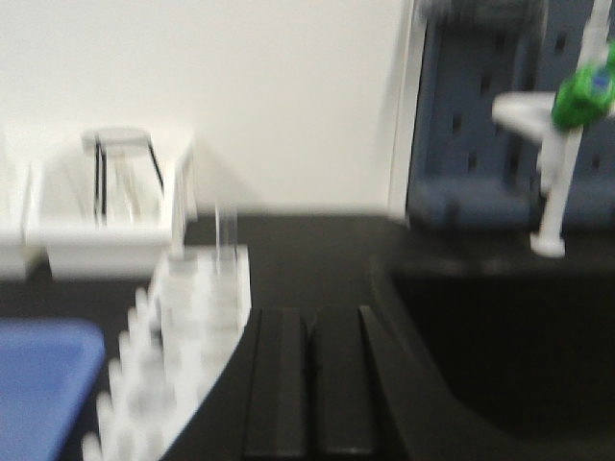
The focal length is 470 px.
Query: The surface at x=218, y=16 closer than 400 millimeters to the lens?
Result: no
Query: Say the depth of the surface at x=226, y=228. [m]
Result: 0.353 meters
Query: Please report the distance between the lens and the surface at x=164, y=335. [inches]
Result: 11.3 inches
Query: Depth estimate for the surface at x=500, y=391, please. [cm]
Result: 65.8 centimeters
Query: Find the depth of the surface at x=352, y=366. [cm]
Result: 9.0 centimeters
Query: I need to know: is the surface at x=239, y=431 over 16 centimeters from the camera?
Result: no
